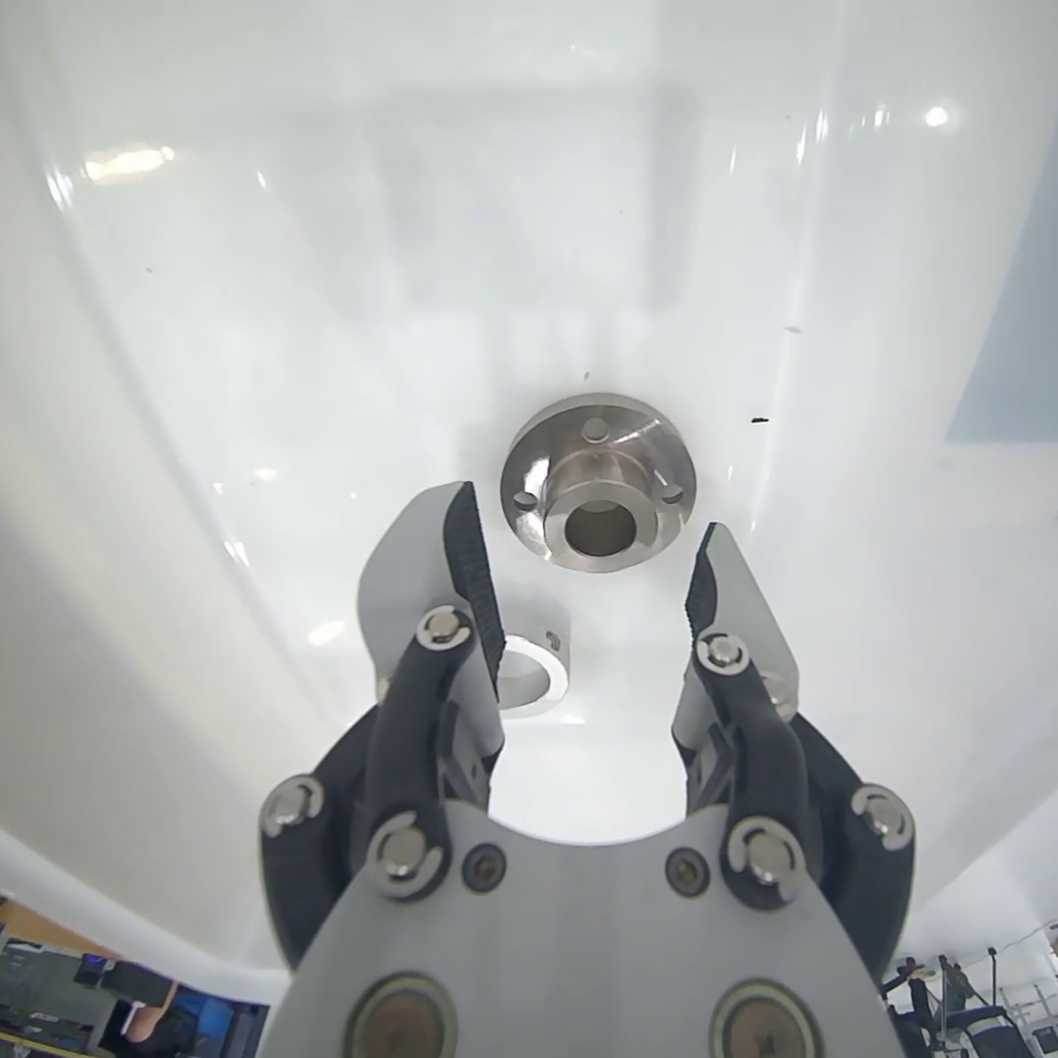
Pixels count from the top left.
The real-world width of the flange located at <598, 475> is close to 0.052 metres.
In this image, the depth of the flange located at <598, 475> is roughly 0.118 metres.
